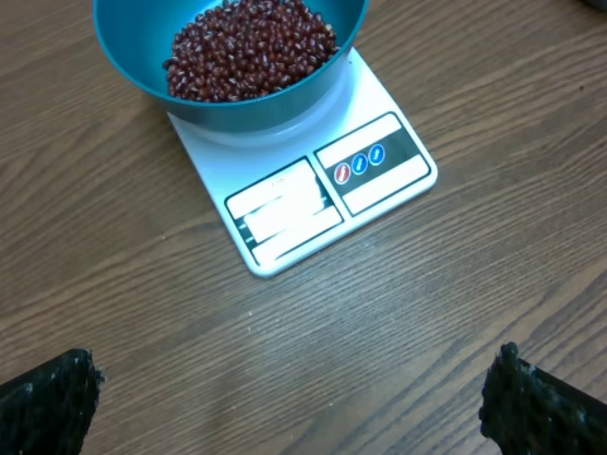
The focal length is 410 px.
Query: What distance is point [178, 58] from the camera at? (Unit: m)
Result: From where the picture was taken, point [178, 58] is about 0.298 metres away.
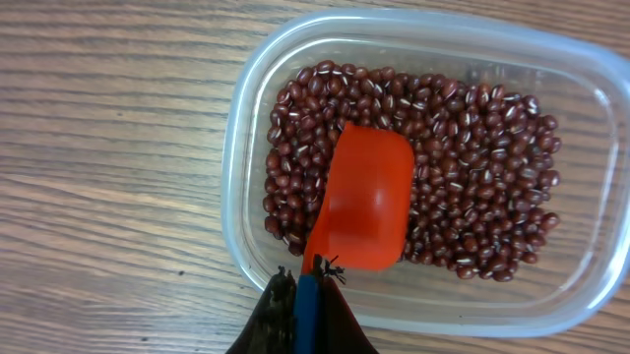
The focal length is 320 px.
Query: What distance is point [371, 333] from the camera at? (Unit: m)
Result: From where the picture was taken, point [371, 333] is about 0.203 metres away.
